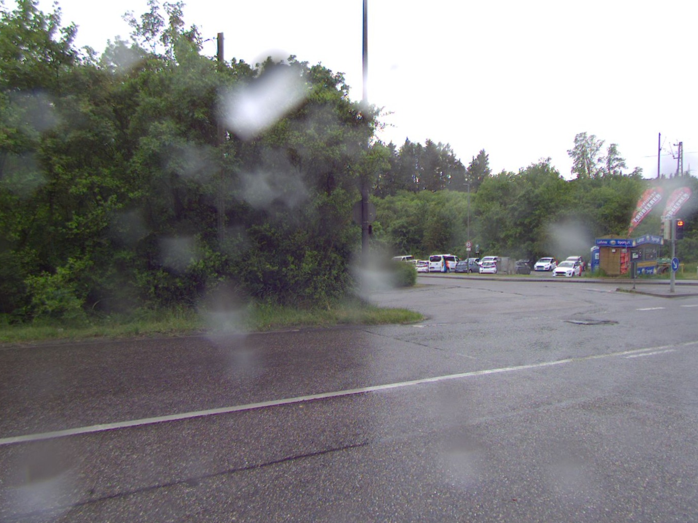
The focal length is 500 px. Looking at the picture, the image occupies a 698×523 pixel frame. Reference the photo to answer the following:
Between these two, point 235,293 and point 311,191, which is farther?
point 311,191

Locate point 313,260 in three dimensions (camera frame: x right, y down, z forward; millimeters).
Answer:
(-807, -19, 11319)

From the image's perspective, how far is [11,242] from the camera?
896cm

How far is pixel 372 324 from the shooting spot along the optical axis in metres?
10.5

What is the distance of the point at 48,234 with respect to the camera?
9.82 metres

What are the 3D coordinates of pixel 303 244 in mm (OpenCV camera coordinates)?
(-1208, -429, 12997)

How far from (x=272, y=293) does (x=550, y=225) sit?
57.2 m

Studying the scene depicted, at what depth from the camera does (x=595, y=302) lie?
16568mm

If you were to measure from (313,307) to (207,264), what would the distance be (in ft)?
7.99

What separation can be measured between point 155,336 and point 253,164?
5.18 meters

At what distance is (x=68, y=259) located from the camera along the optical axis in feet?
30.5

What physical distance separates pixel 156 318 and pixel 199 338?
947mm

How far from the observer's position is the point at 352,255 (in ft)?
43.7

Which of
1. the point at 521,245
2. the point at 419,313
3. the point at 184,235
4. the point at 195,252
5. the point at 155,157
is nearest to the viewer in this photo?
the point at 155,157

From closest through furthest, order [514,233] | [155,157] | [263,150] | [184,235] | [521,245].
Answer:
1. [155,157]
2. [184,235]
3. [263,150]
4. [521,245]
5. [514,233]

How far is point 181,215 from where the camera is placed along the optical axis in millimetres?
10833

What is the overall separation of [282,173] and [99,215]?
13.2 ft

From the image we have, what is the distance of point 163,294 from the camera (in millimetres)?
10202

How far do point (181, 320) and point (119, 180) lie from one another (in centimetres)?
362

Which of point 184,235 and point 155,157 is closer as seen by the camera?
point 155,157

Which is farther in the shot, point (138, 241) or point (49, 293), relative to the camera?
point (138, 241)

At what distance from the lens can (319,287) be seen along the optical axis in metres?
11.5

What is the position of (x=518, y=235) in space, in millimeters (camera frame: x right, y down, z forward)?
(21817, -3307, 66055)
